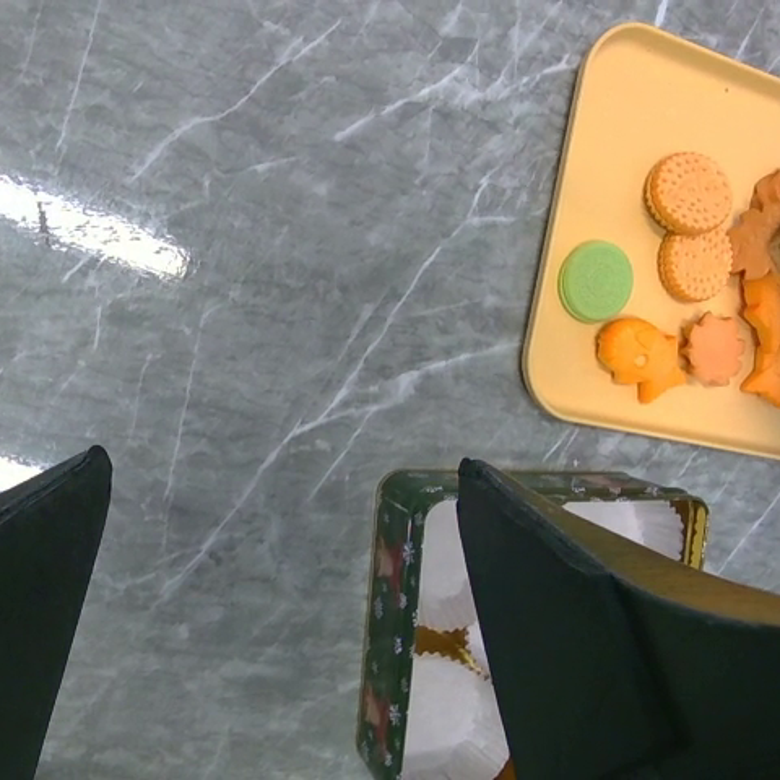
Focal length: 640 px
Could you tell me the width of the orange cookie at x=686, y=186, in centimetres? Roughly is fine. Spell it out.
five centimetres
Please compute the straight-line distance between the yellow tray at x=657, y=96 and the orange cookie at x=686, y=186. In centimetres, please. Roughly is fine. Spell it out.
six centimetres
